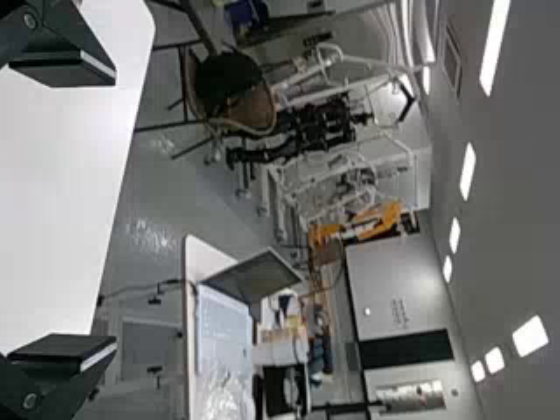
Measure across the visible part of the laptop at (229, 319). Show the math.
Physical span ~ 36.7 cm
Edge pixels: (201, 371), (268, 248)
Span in pixels = sqrt((268 - 201)**2 + (371 - 248)**2) = 140 px
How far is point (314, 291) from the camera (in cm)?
576.7
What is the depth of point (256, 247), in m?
3.850
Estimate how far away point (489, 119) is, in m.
4.368
